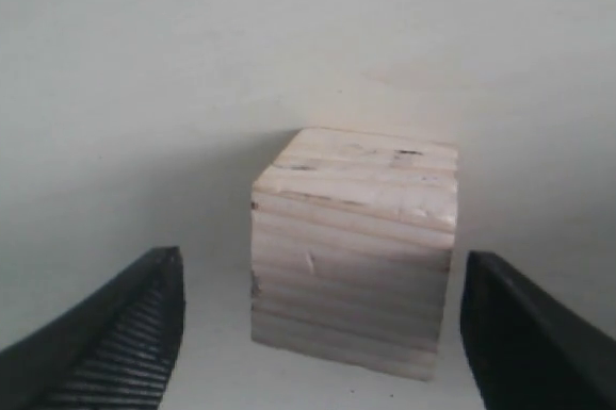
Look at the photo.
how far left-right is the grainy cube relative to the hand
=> right: 0.6 cm
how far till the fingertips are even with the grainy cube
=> 1.2 cm
